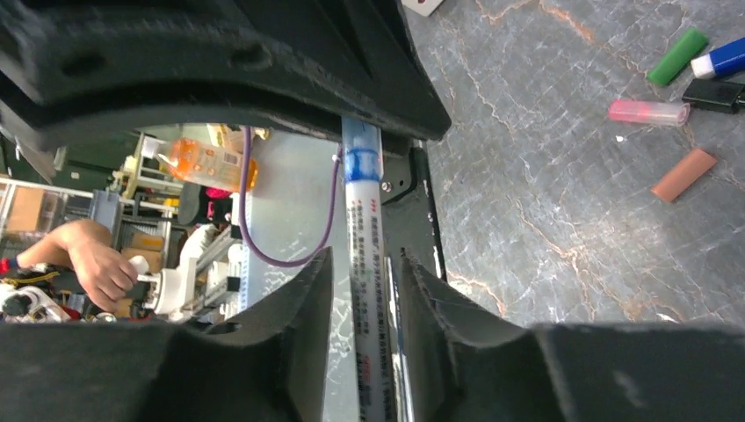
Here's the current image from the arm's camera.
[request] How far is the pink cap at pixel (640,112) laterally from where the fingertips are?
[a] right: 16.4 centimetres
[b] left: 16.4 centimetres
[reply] a
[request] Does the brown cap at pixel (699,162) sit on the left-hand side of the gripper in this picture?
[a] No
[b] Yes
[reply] a
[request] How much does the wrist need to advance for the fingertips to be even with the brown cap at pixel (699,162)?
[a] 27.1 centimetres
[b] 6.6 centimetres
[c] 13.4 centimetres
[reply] b
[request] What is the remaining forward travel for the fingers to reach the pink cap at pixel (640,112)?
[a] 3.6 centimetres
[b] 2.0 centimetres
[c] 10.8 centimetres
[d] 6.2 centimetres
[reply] c
